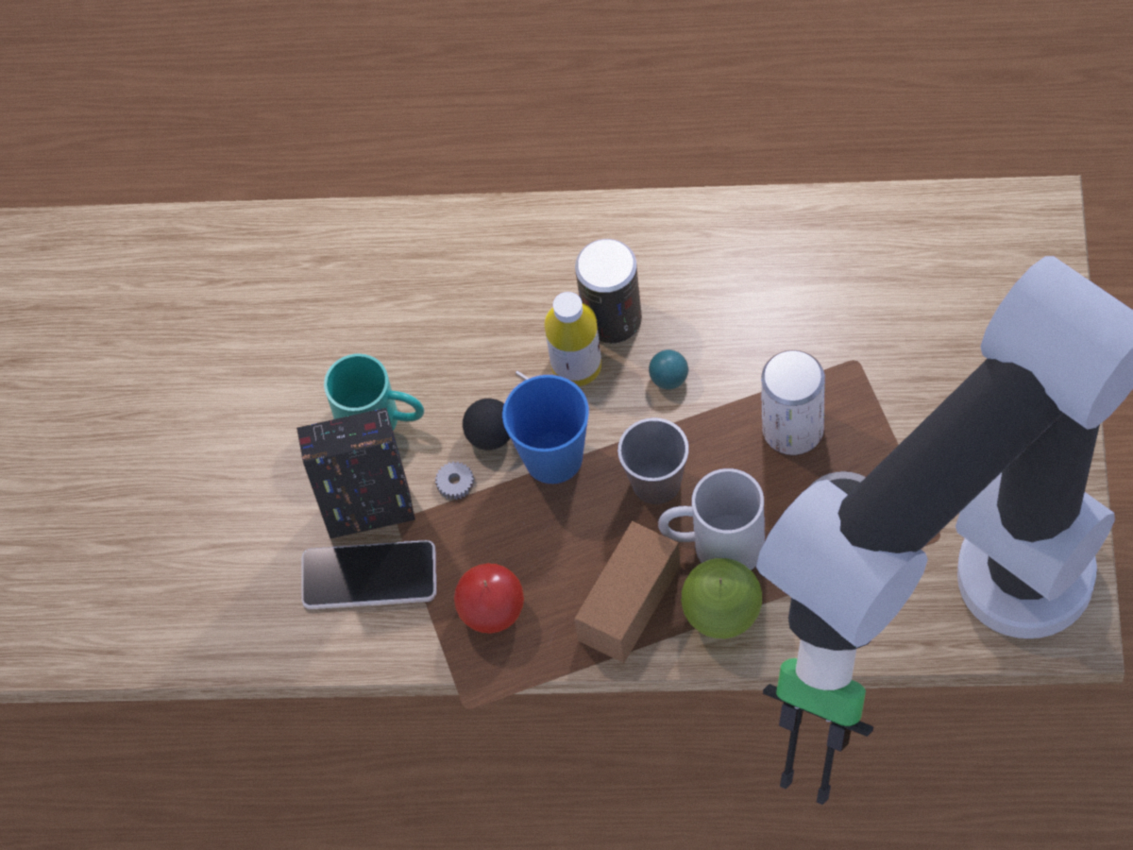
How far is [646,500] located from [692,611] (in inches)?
6.54

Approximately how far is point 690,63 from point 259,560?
138.7 cm

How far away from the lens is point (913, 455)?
2.490 meters

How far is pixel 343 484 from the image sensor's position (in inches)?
112.88

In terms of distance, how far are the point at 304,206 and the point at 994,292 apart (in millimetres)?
787

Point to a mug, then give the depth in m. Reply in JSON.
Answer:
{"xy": [365, 390], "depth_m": 3.048}

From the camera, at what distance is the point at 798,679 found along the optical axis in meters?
2.626

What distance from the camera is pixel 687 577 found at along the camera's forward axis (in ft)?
9.381

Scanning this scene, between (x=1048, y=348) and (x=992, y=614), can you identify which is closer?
(x=1048, y=348)

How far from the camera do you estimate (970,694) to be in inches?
140.98

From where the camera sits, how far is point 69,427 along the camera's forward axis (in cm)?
305.9

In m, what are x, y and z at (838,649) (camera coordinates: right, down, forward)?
(0.252, 0.208, 2.565)

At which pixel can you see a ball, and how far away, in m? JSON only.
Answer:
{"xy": [668, 369], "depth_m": 2.989}

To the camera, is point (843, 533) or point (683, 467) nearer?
point (843, 533)

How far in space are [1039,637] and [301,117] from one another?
1.641 metres

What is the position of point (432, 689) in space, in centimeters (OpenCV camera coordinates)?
(-14.0, 27.7, 289.6)

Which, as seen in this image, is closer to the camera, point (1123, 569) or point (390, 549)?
point (390, 549)

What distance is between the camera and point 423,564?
2.941 metres

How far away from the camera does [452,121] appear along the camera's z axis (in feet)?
13.286
